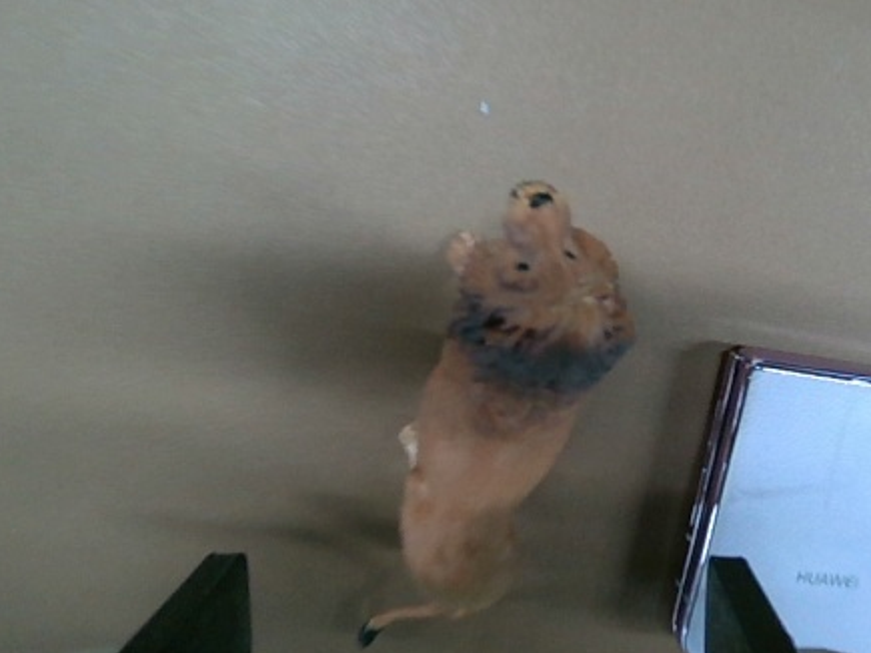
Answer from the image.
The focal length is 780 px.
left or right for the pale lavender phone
Right.
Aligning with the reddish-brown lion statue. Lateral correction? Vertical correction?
Right: 5 mm and up: 34 mm.
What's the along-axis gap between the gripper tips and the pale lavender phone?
45 mm.
